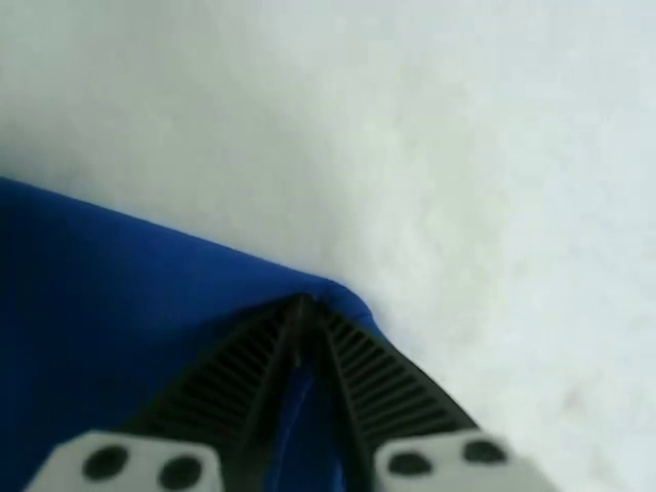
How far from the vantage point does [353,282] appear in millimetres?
117

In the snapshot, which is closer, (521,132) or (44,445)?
(521,132)

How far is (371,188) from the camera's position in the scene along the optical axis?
11.1cm

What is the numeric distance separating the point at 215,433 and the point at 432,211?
6.8cm

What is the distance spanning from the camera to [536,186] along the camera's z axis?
0.364 ft

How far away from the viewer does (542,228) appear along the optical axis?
0.11 m

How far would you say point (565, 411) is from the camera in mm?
127

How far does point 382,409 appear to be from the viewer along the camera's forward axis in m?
0.09

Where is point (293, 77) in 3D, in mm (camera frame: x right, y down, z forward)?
(-10, -39, 106)

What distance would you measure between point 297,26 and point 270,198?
0.04m

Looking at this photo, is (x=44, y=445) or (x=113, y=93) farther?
(x=44, y=445)

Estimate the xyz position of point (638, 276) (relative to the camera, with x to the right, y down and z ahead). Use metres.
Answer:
(0.076, 0.008, 0.118)

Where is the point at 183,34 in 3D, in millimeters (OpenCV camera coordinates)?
(-35, -48, 104)

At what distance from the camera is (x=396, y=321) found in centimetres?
12.0

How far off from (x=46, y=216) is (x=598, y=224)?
0.14 meters

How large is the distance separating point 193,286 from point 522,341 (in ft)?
0.28

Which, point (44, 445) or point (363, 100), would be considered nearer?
point (363, 100)

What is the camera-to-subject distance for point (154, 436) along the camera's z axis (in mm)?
82

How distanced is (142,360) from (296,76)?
83 mm

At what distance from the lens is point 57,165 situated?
0.369ft

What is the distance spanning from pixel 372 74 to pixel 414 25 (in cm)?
1.4
